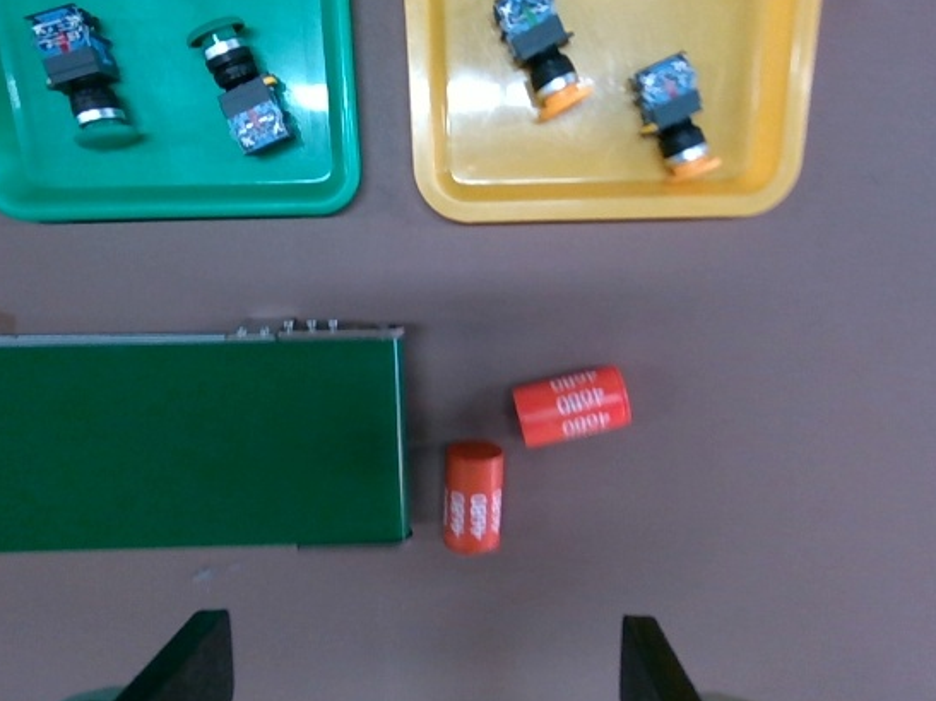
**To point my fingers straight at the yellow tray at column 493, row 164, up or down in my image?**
Up.

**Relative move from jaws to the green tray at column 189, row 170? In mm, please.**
188 millimetres left, then 179 millimetres up, then 322 millimetres forward.

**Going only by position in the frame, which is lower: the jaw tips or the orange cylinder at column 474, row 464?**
The jaw tips.

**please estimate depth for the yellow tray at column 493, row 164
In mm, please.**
470 millimetres.

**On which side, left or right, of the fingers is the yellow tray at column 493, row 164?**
Right.

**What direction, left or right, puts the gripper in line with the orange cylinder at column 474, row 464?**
Right.

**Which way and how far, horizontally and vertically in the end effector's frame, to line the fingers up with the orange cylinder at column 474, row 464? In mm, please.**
12 millimetres right, then 33 millimetres down.

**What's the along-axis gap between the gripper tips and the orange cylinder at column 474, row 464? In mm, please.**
328 millimetres.

